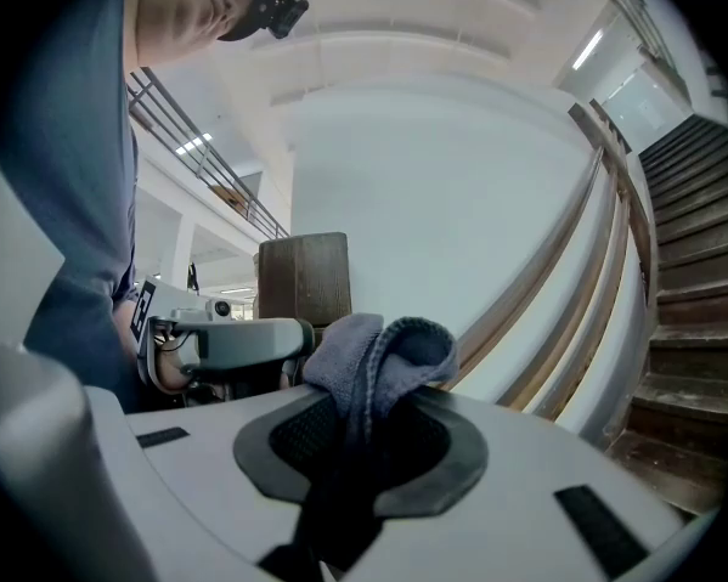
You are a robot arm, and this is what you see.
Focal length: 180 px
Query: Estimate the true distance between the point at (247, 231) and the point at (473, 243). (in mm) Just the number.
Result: 3263
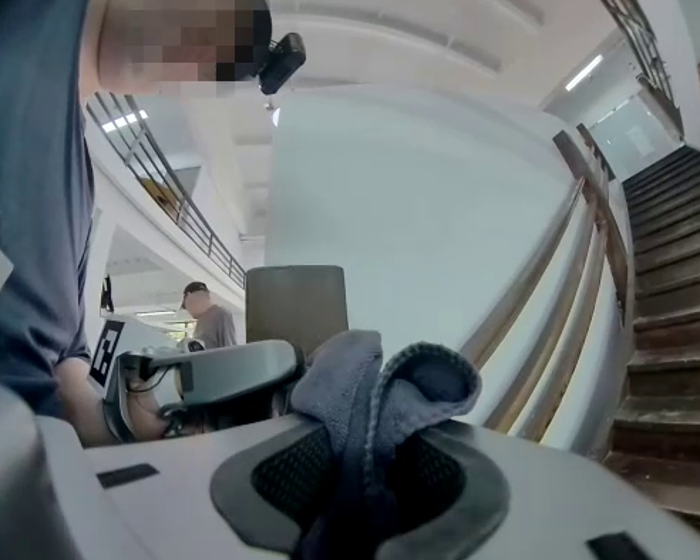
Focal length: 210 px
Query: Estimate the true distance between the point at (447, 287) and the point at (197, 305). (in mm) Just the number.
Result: 1544
